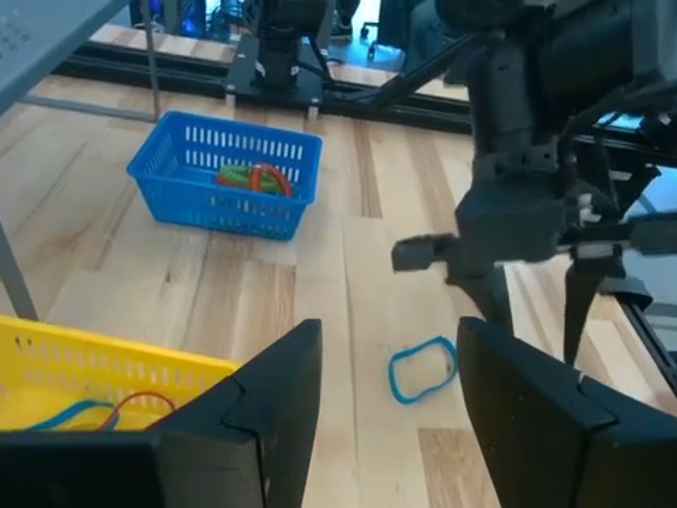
Quick one: how much further out is the spot at (591, 154) than the spot at (375, 192)?
approx. 160 mm
